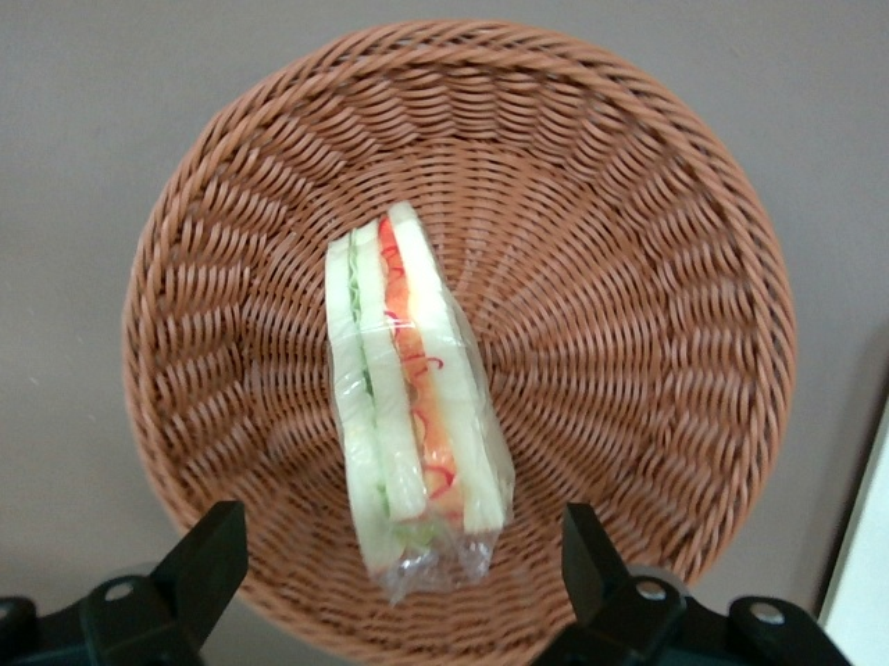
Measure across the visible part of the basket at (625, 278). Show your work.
Actual size ≈ 28.9 cm
Edges: (155, 487), (754, 195)
Apparent size = √((754 − 155)² + (487 − 195)²) = 666 px
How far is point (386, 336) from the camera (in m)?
0.206
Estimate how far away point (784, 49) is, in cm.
26.3
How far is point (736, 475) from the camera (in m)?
0.238
